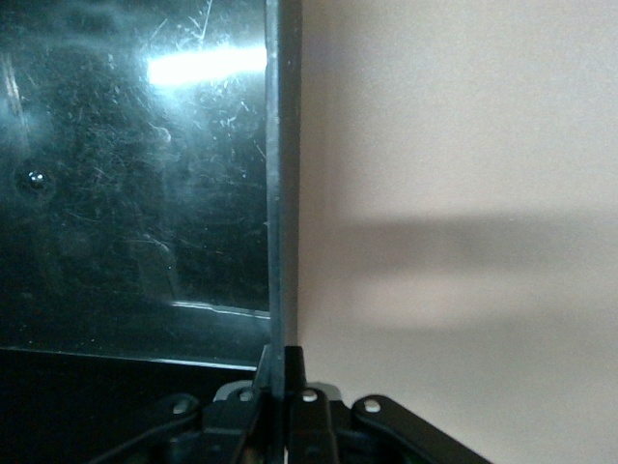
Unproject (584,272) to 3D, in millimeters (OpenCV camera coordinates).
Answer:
(139, 20, 188)

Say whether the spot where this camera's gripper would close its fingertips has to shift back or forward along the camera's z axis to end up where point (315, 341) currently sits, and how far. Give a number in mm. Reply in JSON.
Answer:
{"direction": "forward", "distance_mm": 54}

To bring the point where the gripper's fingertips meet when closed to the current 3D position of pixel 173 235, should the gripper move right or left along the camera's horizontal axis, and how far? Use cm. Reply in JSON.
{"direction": "left", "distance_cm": 7.3}

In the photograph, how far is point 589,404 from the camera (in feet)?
0.654

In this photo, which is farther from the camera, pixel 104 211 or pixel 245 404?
pixel 104 211

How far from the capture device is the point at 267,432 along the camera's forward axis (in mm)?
121

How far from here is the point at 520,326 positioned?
198 millimetres

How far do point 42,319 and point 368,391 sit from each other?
218 mm

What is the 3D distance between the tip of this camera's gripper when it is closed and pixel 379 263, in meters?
0.076

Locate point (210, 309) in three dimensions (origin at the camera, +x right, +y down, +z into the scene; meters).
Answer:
(-0.064, 0.048, 0.237)

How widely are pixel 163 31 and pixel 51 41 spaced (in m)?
0.062

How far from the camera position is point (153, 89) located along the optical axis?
0.660ft

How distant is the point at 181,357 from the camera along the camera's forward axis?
0.806ft

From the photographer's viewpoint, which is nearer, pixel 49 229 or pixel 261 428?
pixel 261 428

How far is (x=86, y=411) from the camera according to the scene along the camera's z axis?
211mm

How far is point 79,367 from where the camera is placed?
9.46 inches

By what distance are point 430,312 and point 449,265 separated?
2.8 centimetres

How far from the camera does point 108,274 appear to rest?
0.776 ft

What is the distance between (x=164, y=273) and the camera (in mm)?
233

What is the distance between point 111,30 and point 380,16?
139 millimetres

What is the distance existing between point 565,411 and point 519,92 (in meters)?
0.171

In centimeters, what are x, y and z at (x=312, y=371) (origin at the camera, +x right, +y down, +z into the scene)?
(0.1, 8.2, 22.3)

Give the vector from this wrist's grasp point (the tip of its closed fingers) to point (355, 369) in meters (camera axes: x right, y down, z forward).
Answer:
(0.037, 0.019, 0.053)

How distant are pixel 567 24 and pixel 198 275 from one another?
232 mm

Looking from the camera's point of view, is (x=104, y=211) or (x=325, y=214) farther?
(x=104, y=211)

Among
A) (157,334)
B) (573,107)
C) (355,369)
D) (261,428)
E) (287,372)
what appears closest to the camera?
(261,428)

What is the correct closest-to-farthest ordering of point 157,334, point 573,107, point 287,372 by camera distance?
1. point 287,372
2. point 573,107
3. point 157,334
